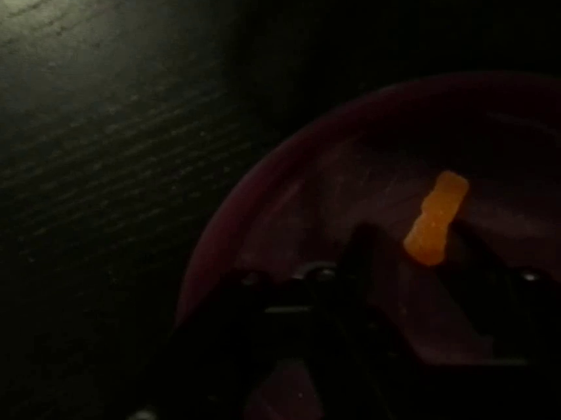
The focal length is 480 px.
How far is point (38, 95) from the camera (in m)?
0.147
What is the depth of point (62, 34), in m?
0.142
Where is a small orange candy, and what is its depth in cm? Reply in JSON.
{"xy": [423, 243], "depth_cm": 16.3}
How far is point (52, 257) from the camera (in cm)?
16.4
